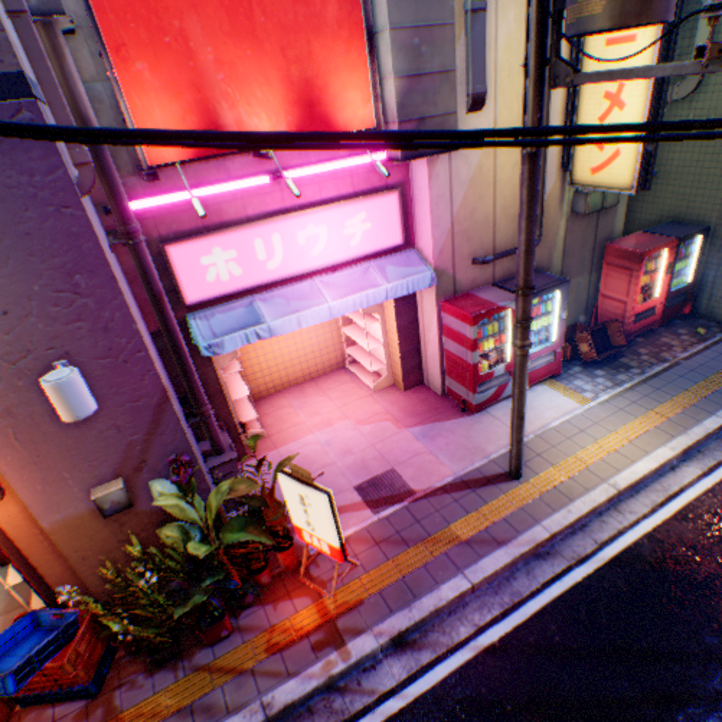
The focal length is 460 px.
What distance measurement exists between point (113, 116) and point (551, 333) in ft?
25.6

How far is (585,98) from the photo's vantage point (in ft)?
24.9

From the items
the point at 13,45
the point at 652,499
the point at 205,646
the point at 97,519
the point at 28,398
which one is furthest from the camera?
the point at 652,499

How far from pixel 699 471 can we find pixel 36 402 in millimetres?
8802

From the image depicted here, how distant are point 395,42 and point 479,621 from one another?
7.27m

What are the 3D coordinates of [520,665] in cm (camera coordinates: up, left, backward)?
(-346, -183, -494)

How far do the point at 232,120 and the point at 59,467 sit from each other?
14.0 feet

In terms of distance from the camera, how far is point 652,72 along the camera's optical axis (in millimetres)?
3594

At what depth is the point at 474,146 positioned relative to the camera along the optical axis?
258cm

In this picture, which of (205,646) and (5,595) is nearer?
(205,646)

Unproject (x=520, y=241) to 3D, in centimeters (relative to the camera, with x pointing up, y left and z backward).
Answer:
(137, -187, -532)

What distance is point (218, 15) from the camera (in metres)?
5.29

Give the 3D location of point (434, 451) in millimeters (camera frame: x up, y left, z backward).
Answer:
(-1616, -1315, -7961)

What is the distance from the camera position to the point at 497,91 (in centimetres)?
739

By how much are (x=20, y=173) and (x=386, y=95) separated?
4468mm

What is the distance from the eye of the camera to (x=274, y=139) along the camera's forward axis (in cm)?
197

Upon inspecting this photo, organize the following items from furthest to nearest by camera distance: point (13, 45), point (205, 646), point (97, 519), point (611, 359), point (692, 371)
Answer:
point (611, 359)
point (692, 371)
point (205, 646)
point (97, 519)
point (13, 45)

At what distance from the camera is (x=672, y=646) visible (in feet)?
15.8

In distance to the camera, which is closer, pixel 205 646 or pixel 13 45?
pixel 13 45

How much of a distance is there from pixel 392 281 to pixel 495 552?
4498mm

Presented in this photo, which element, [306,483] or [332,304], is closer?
[306,483]

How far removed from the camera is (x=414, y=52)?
20.1ft

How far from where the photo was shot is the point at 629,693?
14.8ft
